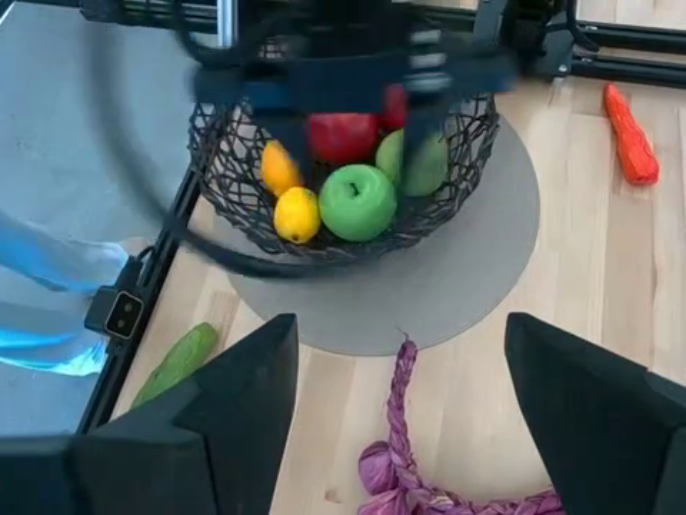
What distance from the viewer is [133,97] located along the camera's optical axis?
1.735 metres

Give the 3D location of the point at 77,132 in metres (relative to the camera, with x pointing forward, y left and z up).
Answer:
(1.768, 1.012, 0.478)

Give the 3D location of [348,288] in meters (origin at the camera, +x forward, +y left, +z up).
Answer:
(0.500, -0.006, -0.033)

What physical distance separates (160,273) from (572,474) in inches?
20.51

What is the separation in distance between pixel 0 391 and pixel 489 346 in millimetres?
1555

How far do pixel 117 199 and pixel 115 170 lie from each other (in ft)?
0.418

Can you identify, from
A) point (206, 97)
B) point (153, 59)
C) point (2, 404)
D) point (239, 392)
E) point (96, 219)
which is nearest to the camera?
point (239, 392)

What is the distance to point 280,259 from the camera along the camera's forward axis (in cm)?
52.2

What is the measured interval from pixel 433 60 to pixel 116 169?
1692mm

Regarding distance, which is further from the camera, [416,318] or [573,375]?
[416,318]

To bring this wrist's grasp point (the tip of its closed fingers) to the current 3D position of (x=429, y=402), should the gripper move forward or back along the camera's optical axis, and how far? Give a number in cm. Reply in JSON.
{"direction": "forward", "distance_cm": 33.8}

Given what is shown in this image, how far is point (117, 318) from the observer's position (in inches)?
18.68

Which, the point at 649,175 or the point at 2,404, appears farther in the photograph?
the point at 2,404

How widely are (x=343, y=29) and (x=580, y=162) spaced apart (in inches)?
16.21

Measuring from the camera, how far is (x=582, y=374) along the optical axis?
73 mm

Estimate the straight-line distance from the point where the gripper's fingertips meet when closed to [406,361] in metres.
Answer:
0.319

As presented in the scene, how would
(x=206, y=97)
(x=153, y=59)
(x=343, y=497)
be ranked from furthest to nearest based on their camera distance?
1. (x=153, y=59)
2. (x=343, y=497)
3. (x=206, y=97)

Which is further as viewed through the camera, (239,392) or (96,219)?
(96,219)

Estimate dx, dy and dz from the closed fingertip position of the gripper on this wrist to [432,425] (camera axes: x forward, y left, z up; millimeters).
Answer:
(330, -72, -144)

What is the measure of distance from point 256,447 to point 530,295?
1.485ft

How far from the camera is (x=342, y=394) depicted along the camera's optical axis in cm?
45.9

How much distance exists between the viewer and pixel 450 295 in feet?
1.587

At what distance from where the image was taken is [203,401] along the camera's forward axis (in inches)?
2.51

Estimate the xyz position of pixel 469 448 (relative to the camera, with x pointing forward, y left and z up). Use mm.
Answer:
(427, -120, -180)

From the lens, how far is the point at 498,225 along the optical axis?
1.665 ft

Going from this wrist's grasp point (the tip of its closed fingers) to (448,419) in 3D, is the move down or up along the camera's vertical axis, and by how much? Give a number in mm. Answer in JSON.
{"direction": "down", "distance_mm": 139}

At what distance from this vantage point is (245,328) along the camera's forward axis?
49.9 centimetres
